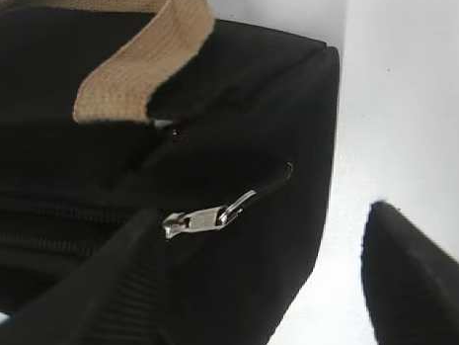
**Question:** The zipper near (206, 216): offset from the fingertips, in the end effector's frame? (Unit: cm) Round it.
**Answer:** left by 2 / down by 3 / forward by 6

